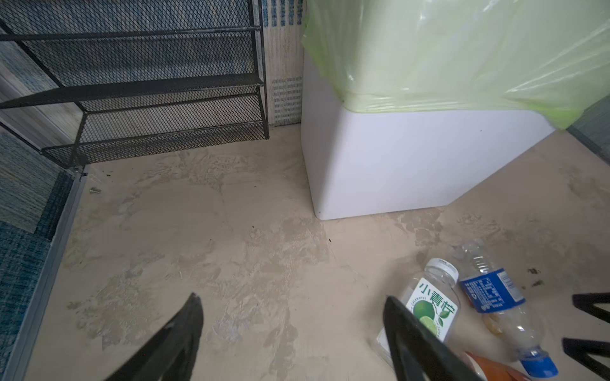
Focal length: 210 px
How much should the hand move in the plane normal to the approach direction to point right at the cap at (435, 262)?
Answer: Right 21.6 centimeters, down 15.3 centimeters
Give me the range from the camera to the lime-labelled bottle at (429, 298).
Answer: Approx. 28.7 centimeters
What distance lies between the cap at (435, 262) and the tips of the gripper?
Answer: Approx. 31.5 centimeters
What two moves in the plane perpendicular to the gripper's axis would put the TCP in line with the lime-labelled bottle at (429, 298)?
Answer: Right 18.6 centimeters, down 16.9 centimeters
